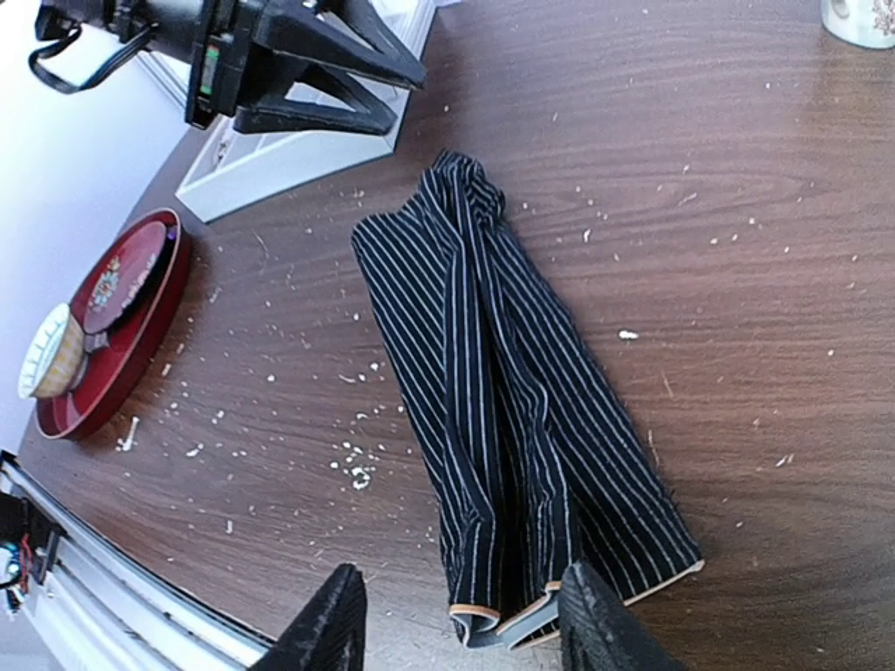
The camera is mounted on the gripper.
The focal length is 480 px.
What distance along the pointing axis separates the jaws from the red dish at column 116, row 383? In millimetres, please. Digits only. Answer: 244
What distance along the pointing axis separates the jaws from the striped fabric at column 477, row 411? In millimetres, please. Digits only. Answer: 104
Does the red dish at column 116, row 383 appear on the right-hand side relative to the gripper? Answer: no
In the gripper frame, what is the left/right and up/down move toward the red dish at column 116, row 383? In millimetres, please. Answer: 306 left, 95 down
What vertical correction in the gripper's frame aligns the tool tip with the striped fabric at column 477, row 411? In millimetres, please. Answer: 21 down
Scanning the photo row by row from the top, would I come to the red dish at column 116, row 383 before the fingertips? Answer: yes
